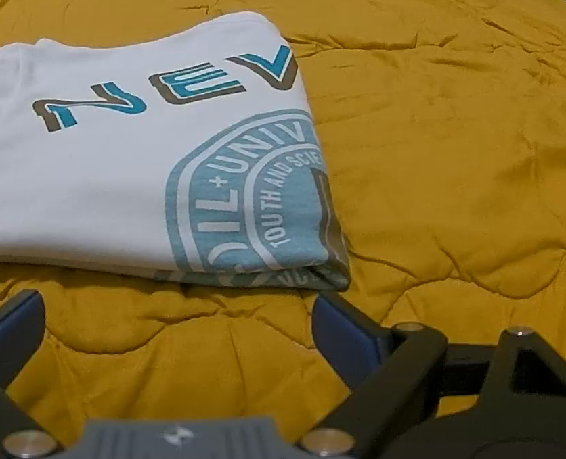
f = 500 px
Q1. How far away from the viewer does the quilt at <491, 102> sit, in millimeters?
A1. 396 millimeters.

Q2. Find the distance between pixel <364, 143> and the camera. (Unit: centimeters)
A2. 34.5 centimeters.

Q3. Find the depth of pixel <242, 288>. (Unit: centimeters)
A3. 24.7 centimeters.

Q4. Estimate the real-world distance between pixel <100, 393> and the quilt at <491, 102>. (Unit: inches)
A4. 14.4 inches.

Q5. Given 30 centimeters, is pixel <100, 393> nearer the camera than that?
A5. Yes.

